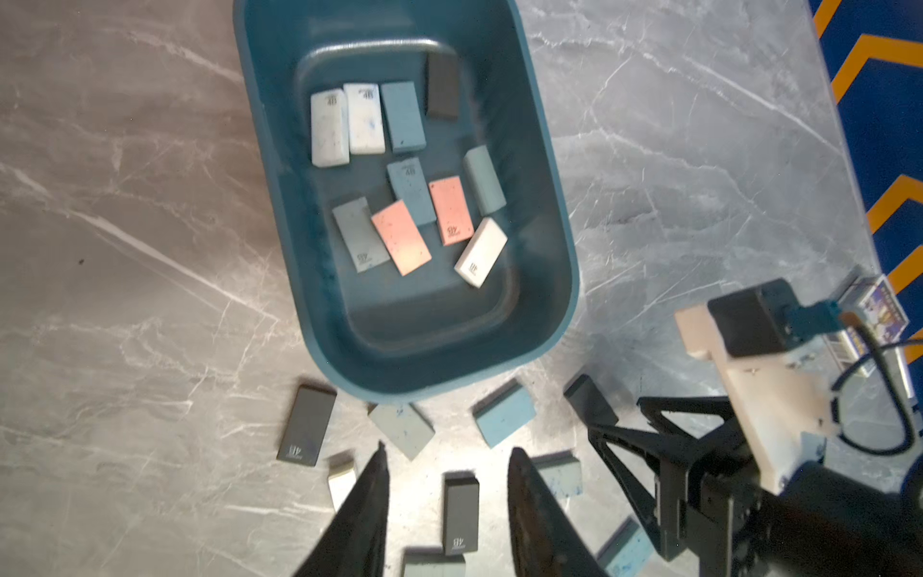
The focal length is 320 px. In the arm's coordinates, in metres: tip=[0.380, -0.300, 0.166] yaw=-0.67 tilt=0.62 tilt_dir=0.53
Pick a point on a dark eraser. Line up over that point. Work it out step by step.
Dark eraser: at (461, 514)
Spot straight below the gripper: (413, 399)
Error right in the image ≈ 0.043 m
Error up in the image ≈ -0.092 m
Image right, in the arm's axes = (cos(yaw), sin(yaw)) = (cos(-0.67), sin(-0.67)) = (0.784, -0.621)
Image up, in the arm's axes = (-sin(yaw), cos(yaw)) = (0.621, 0.784)
Move = error right × image right + error up × image up = 0.043 × (0.784, -0.621) + (-0.092) × (0.621, 0.784) = (-0.023, -0.099) m
Target = tip + move = (0.380, -0.300) + (-0.023, -0.099) = (0.357, -0.399) m
Length of the move = √((-0.023)² + (-0.099)²) = 0.102 m
Lined up before the move (within 0.02 m)? 0.102 ≥ 0.02, so no
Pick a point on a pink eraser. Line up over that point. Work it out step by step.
Pink eraser: at (451, 209)
Spot straight below the gripper: (413, 399)
Error right in the image ≈ 0.034 m
Error up in the image ≈ 0.116 m
Image right, in the arm's axes = (cos(yaw), sin(yaw)) = (cos(-0.67), sin(-0.67)) = (0.784, -0.621)
Image up, in the arm's axes = (-sin(yaw), cos(yaw)) = (0.621, 0.784)
Move = error right × image right + error up × image up = 0.034 × (0.784, -0.621) + 0.116 × (0.621, 0.784) = (0.099, 0.070) m
Target = tip + move = (0.380, -0.300) + (0.099, 0.070) = (0.479, -0.230) m
Length of the move = √(0.099² + 0.070²) = 0.121 m
Lined up before the move (within 0.02 m)? 0.121 ≥ 0.02, so no
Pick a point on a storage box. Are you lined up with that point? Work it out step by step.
Storage box: at (270, 150)
Spot straight below the gripper: (413, 399)
Error right in the image ≈ -0.074 m
Error up in the image ≈ 0.120 m
Image right, in the arm's axes = (cos(yaw), sin(yaw)) = (cos(-0.67), sin(-0.67)) = (0.784, -0.621)
Image up, in the arm's axes = (-sin(yaw), cos(yaw)) = (0.621, 0.784)
Move = error right × image right + error up × image up = -0.074 × (0.784, -0.621) + 0.120 × (0.621, 0.784) = (0.017, 0.140) m
Target = tip + move = (0.380, -0.300) + (0.017, 0.140) = (0.397, -0.160) m
Length of the move = √(0.017² + 0.140²) = 0.141 m
Lined up (within 0.02 m)? 0.141 ≥ 0.02, so no
